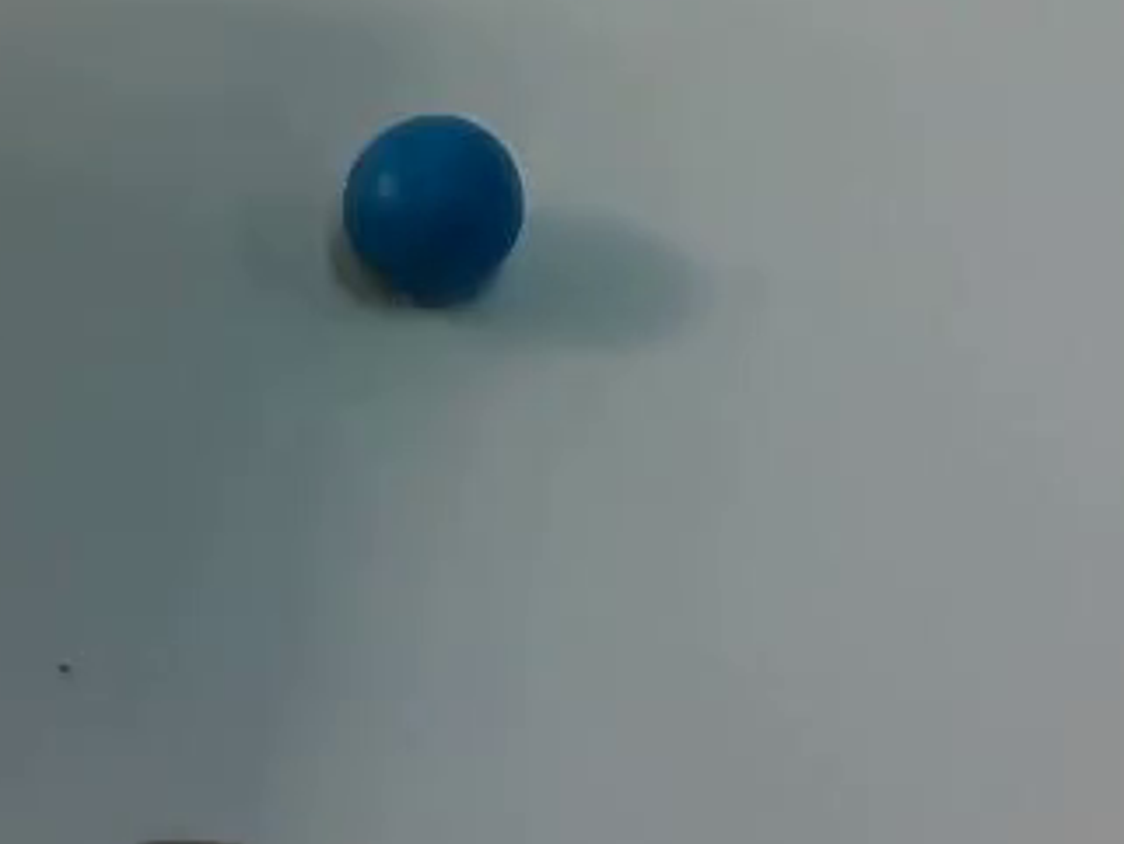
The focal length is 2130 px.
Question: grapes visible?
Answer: nope

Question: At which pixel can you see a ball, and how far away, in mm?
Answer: (432, 201), 500 millimetres

